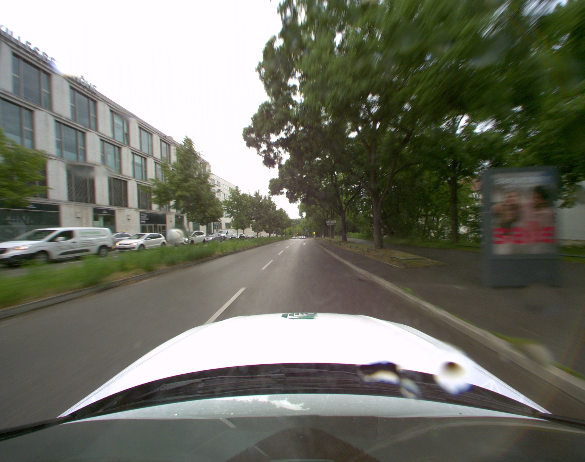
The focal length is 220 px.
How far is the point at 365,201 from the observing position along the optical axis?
32.0m

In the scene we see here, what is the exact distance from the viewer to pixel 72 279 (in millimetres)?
5882

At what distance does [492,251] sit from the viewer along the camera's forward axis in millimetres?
4688

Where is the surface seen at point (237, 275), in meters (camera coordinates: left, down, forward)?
(2.14, 1.62, 7.86)

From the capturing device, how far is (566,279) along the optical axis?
5.05 m

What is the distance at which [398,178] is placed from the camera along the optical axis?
18.7 m

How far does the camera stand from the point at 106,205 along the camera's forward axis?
24.6 m

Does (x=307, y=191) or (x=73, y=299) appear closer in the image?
(x=73, y=299)

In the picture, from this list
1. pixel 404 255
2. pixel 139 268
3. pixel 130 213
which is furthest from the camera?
pixel 130 213

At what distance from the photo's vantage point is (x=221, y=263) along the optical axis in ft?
35.6

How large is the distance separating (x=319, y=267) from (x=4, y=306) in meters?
8.17

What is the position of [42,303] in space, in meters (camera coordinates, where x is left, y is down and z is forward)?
(5.41, 1.55, 4.66)

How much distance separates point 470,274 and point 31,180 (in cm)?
2053

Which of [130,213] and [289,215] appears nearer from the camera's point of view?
[130,213]

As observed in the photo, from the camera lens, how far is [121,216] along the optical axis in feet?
87.0

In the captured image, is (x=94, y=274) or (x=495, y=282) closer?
(x=495, y=282)

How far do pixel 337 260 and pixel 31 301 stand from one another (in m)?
10.2

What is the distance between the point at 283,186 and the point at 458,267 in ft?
62.0

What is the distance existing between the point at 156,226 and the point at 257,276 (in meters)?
31.8

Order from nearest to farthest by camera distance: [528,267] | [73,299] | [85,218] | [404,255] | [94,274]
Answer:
1. [528,267]
2. [73,299]
3. [94,274]
4. [404,255]
5. [85,218]

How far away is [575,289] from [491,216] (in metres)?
2.01

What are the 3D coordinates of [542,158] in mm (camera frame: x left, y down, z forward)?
(-12282, -3516, 10934)

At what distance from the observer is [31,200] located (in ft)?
39.1
